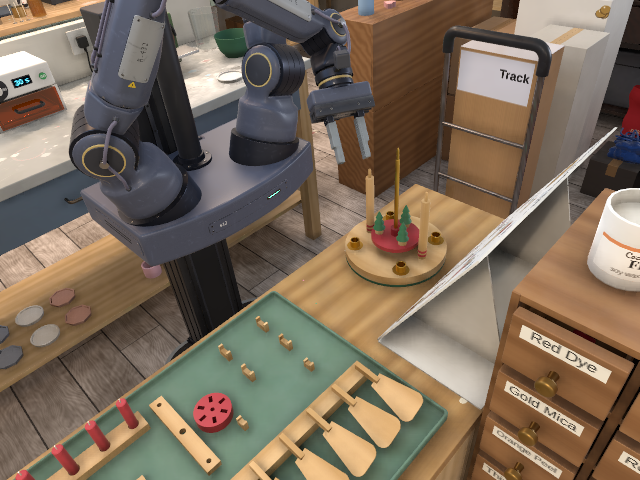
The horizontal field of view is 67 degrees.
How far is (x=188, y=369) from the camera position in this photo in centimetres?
79.4

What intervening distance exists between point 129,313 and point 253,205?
1340 mm

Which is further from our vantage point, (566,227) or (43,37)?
(43,37)

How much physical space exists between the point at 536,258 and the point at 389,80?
5.325ft

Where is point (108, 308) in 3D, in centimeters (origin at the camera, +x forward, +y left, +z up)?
(183.5, 79.5, -25.8)

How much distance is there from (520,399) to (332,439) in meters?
0.25

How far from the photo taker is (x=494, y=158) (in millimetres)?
2038

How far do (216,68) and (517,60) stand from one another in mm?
1114

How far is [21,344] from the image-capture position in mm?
1727

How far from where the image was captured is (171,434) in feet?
2.32

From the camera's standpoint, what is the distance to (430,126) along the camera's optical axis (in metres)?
2.77

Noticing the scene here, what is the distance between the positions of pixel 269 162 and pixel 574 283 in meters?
0.71

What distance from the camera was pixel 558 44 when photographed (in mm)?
1827

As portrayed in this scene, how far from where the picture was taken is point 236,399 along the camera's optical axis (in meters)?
0.74

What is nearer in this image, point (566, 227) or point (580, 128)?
point (566, 227)

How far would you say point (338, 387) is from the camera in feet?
2.34

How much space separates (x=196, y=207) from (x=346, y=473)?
0.57m

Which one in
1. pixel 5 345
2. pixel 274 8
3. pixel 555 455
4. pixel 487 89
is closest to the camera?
pixel 555 455

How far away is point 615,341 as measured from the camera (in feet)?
1.54

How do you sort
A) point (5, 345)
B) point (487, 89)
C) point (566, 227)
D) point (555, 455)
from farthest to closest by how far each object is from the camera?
point (487, 89) → point (5, 345) → point (566, 227) → point (555, 455)

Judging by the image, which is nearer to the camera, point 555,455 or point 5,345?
point 555,455

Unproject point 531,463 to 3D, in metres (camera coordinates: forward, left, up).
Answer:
(0.630, -0.273, -0.289)

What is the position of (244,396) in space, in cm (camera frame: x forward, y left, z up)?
(74.7, 11.6, -23.9)
